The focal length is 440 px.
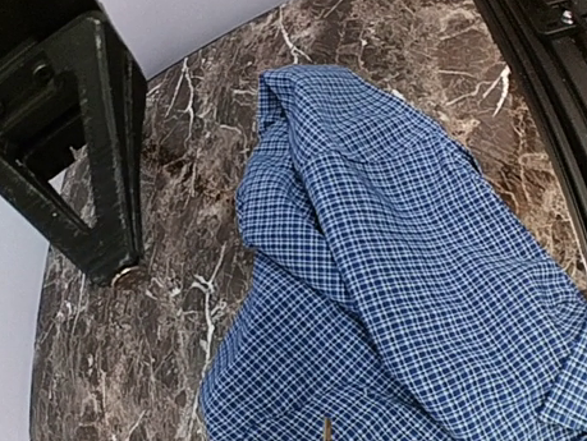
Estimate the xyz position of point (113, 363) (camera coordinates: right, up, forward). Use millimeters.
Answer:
(-212, -164, 464)

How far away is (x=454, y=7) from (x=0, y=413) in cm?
78.1

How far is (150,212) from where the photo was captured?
531 millimetres

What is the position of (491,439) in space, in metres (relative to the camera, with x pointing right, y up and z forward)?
(0.114, -0.125, 0.214)

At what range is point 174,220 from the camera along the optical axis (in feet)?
1.640

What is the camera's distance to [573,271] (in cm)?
26.4

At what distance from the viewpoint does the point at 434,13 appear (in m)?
0.424

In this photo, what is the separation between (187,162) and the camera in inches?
20.87

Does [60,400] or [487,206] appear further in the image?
[60,400]

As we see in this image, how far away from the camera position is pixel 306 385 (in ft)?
0.874

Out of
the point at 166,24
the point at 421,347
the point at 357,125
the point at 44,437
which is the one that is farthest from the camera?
the point at 166,24

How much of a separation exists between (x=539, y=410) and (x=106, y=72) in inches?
10.76

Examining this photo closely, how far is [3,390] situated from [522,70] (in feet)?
2.465

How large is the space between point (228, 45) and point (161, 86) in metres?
0.130

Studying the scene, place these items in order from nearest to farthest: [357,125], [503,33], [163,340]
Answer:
[357,125]
[503,33]
[163,340]

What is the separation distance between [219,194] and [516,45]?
0.343m

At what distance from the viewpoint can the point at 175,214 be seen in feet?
1.651

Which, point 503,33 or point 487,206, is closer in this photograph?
point 487,206

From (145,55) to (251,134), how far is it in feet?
1.125

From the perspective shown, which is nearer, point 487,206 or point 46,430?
point 487,206

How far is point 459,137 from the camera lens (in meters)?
0.353

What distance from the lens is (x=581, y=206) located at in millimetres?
278

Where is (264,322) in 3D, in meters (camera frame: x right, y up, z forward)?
(-0.020, -0.068, 0.286)
